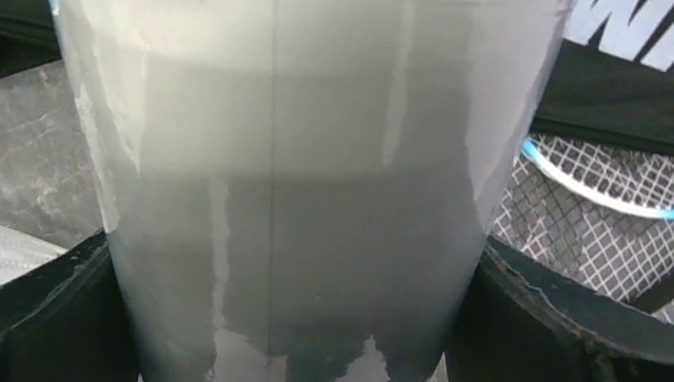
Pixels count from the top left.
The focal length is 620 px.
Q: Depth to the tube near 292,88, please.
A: About 60 millimeters.
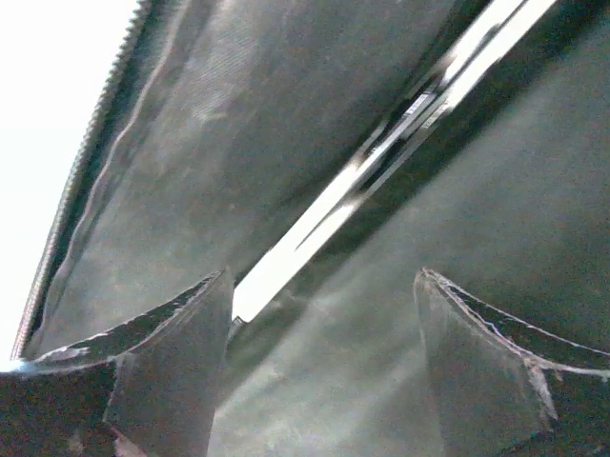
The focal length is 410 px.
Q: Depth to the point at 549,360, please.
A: About 65 millimeters.
